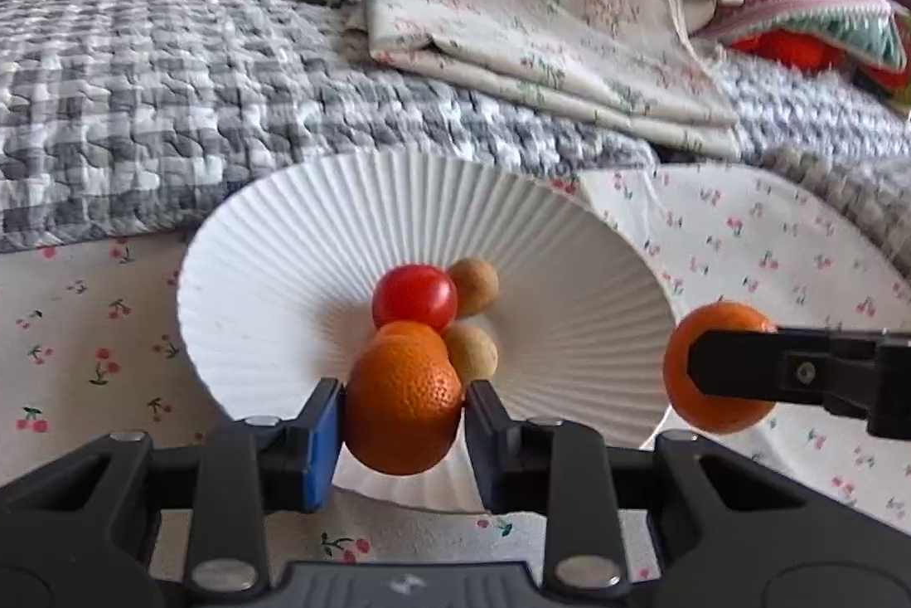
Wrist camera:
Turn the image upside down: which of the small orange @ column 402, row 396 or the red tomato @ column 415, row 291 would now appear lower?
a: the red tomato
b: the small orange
a
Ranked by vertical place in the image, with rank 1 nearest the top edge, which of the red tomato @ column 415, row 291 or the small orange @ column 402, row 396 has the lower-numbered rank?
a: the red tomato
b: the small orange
a
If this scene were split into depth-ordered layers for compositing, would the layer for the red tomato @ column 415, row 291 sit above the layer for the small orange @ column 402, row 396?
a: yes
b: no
b
